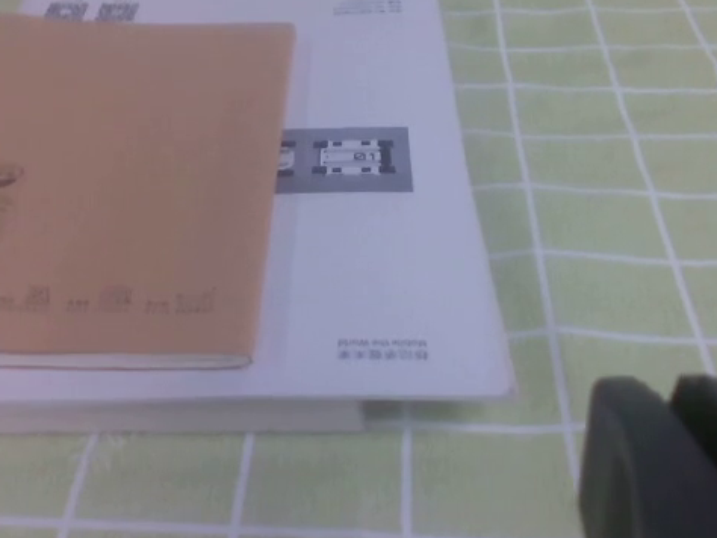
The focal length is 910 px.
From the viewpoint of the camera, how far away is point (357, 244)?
0.313 metres

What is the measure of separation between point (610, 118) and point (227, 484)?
24.1 cm

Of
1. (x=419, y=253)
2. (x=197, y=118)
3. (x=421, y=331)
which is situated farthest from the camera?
(x=197, y=118)

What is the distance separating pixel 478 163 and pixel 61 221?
17.0 cm

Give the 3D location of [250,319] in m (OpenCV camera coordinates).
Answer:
(-0.033, 0.016, 0.278)

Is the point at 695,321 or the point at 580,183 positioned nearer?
the point at 695,321

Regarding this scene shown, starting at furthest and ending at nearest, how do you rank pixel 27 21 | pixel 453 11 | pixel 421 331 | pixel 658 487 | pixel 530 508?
pixel 453 11, pixel 27 21, pixel 421 331, pixel 530 508, pixel 658 487

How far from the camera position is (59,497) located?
10.26 inches

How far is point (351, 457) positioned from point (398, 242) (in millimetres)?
79

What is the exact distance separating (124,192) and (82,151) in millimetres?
32

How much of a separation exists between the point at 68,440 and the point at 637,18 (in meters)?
0.351

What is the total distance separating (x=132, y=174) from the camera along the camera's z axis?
33.1 centimetres

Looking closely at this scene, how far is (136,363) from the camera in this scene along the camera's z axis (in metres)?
0.266

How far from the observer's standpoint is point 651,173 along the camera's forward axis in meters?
0.375

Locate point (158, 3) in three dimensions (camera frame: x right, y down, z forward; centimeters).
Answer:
(-10.0, -13.3, 45.3)

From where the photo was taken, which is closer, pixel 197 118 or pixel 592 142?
pixel 197 118

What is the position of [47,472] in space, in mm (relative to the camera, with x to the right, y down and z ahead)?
(-92, 60, 268)

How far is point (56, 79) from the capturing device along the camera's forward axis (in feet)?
1.248

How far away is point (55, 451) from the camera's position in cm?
27.3

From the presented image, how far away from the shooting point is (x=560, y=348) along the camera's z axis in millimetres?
303

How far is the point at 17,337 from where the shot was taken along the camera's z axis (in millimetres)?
269

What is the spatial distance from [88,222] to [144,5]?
184mm

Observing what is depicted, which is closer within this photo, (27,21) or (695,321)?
(695,321)
